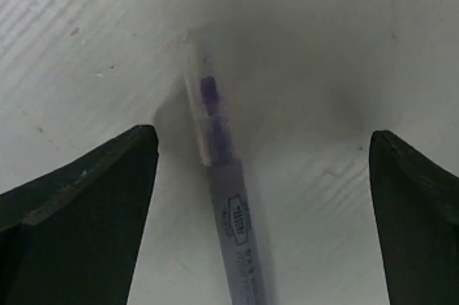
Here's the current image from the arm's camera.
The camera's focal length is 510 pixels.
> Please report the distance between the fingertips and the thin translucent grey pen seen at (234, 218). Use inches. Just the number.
1.1
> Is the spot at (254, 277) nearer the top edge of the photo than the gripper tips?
no
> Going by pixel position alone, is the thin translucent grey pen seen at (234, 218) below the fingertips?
yes
